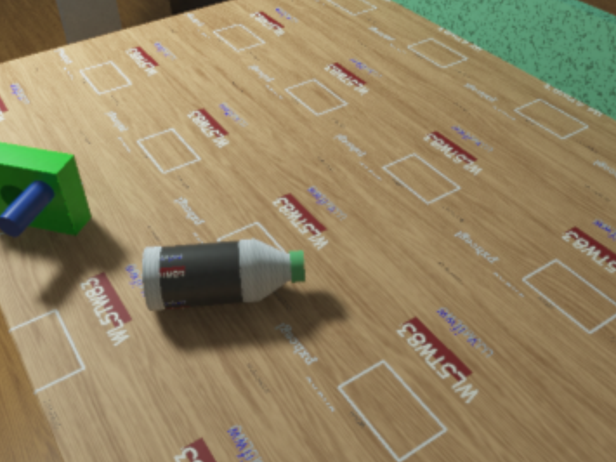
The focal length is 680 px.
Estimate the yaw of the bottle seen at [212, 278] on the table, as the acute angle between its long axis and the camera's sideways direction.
Around 6 degrees.
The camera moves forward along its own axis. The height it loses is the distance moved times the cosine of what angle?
Around 48 degrees.
